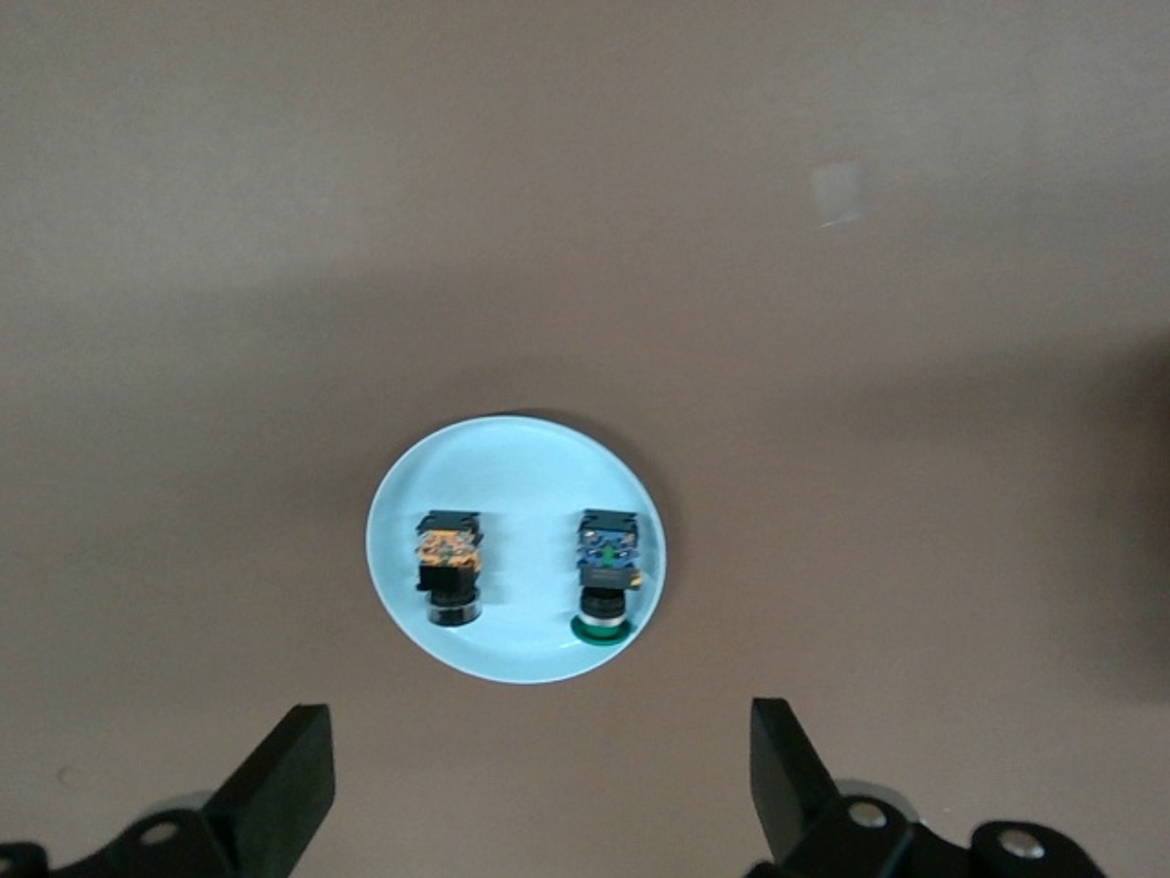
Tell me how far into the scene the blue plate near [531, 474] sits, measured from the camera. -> about 43.4 cm
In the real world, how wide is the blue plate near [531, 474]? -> about 18.5 cm
